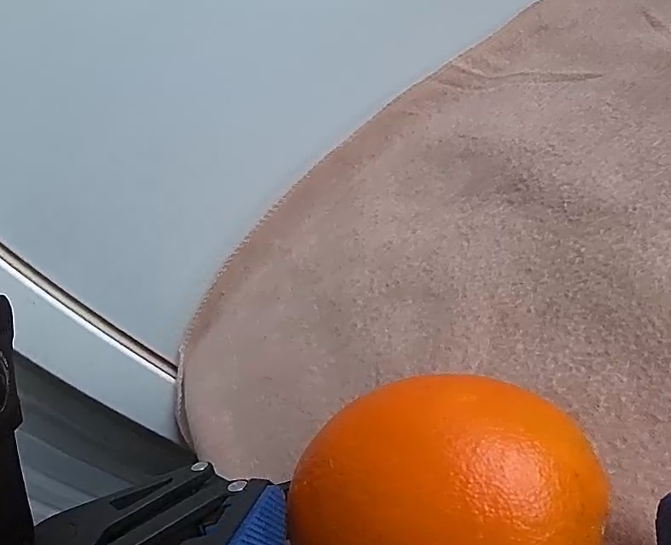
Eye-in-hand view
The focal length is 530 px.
- Need depth of the spot at (55,89) from the camera.
- 22.0 centimeters
- Need depth of the spot at (401,3) from the camera.
- 26.4 centimeters
- Need depth of the spot at (280,532) from the camera.
- 11.2 centimeters
- Need depth of the spot at (633,108) from the camera.
- 19.3 centimeters
- Need depth of the spot at (432,385) from the camera.
- 11.2 centimeters
- Need depth of the spot at (230,233) from the camera.
- 29.4 centimeters
- Looking at this photo, what's the depth of the spot at (334,190)?
- 28.0 centimeters
- Give an estimate of the distance between the spot at (230,233) and the spot at (334,190).
- 6.3 centimeters
